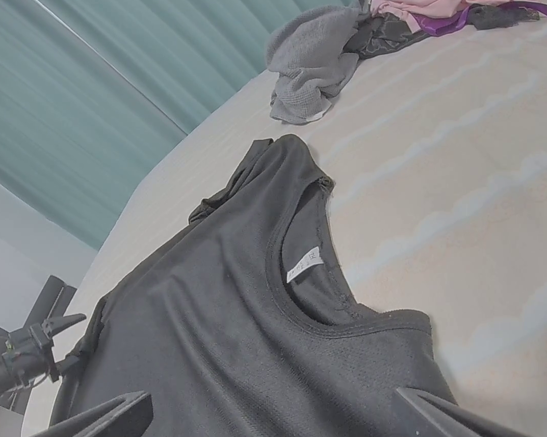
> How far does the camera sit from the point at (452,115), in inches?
It's roughly 7.9in from the lens.
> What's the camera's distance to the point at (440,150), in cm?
Close to 18.5cm.
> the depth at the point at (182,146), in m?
The camera is 1.166m from the point at (182,146).
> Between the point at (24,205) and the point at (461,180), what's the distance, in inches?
Just about 118.1in.
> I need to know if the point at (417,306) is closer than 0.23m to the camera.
yes
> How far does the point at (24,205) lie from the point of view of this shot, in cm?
Looks like 189.6cm.
